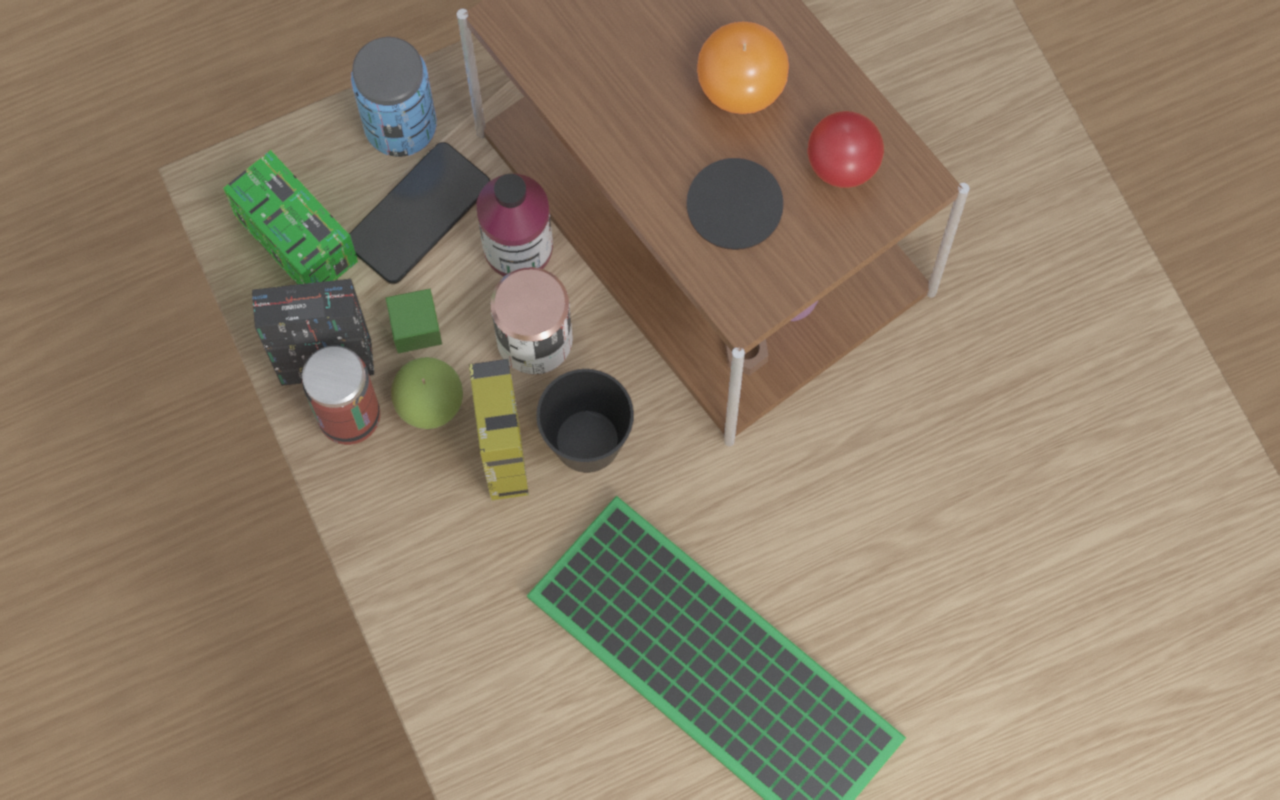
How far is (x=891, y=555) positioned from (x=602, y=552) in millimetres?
276

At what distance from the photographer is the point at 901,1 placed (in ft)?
8.566

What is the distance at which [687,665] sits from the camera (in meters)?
2.392

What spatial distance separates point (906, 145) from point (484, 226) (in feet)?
1.375

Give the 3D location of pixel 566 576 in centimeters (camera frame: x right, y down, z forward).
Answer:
(-7.0, 16.7, 241.5)

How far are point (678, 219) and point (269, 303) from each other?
38.7cm

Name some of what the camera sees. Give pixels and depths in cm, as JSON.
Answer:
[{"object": "ball", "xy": [845, 149], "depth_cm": 219.8}, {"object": "box", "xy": [309, 324], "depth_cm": 233.1}]

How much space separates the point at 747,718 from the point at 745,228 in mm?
468

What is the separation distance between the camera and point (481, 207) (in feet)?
7.945

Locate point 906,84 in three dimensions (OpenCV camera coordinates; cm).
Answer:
(27.0, -32.0, 258.3)

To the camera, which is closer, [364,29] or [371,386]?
[371,386]

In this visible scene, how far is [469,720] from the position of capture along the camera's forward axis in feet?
7.847

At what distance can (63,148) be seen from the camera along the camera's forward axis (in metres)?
3.328

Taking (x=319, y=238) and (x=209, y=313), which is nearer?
(x=319, y=238)

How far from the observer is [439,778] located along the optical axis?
2376 mm

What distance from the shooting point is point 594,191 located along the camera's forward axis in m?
2.530

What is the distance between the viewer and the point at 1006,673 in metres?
2.403

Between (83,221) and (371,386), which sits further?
(83,221)
